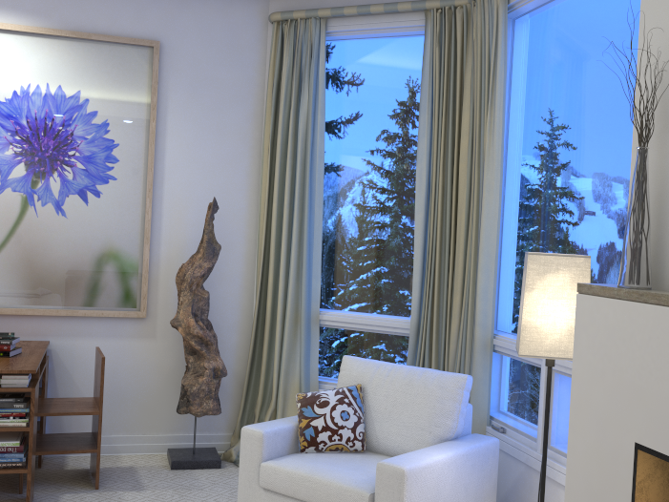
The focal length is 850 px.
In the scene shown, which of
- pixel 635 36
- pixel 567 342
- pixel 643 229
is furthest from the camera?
pixel 635 36

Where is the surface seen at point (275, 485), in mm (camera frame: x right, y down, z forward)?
(-223, 885, 3200)

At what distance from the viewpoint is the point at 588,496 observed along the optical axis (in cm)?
212

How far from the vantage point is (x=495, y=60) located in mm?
3780

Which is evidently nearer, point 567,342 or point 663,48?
point 663,48

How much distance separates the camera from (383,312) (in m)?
4.40

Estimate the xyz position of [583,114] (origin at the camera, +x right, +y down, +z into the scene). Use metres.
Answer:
(0.98, -0.54, 3.28)

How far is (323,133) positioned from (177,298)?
46.6 inches

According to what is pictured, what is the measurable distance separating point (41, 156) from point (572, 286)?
2.94 meters

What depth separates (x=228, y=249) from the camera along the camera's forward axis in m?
4.64

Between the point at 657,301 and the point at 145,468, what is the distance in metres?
3.09

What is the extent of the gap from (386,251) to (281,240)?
0.58m

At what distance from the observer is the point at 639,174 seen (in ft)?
6.65

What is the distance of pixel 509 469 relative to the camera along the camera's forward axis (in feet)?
11.7

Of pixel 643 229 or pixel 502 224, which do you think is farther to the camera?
pixel 502 224

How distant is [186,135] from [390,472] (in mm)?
2393

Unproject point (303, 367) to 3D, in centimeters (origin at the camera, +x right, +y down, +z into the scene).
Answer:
(-16, 61, 444)

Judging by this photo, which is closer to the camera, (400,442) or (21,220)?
(400,442)

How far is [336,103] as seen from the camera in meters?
4.54

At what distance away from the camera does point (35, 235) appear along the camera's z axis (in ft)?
14.4

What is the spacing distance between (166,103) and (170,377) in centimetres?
147

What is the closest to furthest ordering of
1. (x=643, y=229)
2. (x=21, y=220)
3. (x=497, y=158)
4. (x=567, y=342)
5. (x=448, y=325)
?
1. (x=643, y=229)
2. (x=567, y=342)
3. (x=497, y=158)
4. (x=448, y=325)
5. (x=21, y=220)

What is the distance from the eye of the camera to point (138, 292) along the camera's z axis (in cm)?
452
